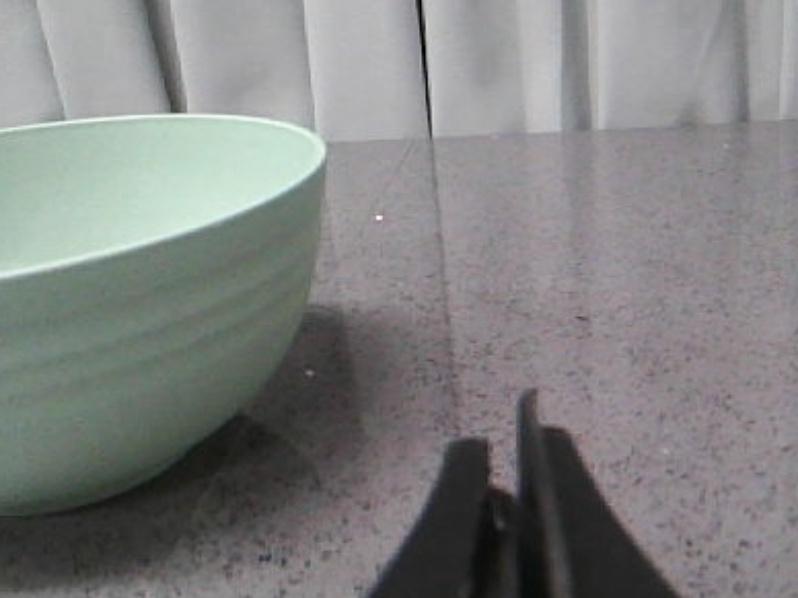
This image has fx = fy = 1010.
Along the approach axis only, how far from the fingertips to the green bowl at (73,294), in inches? 5.3 inches.
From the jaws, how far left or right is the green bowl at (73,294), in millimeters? Left by 109 millimeters.
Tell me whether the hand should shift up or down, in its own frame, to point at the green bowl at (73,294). Down.
